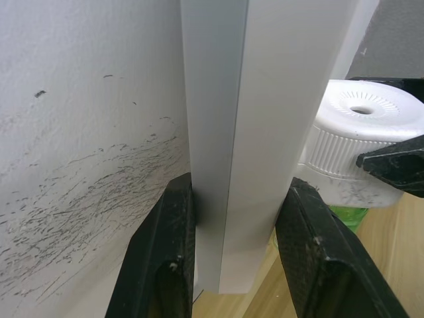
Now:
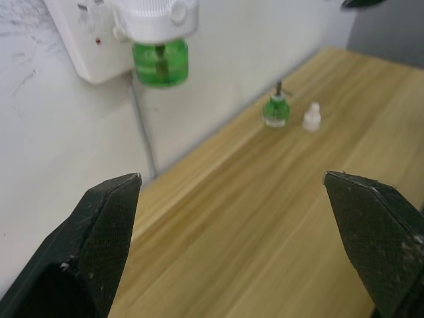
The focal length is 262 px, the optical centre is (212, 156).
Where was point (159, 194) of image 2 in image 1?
out of view
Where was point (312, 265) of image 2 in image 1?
out of view
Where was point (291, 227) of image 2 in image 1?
out of view
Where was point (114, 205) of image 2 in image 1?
on the gripper
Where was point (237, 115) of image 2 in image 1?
hidden
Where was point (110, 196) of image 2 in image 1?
on the gripper
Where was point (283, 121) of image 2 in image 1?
hidden
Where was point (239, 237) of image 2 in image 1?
out of view
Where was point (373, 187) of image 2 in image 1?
on the gripper
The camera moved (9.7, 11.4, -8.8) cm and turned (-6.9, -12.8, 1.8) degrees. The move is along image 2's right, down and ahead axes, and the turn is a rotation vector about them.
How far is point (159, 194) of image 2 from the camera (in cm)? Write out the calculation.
In image 1: out of view, so can't triangulate
Depth by eye ~ 37.9 cm
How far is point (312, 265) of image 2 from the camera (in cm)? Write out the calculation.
In image 1: out of view, so can't triangulate
Depth by eye ~ 28.9 cm
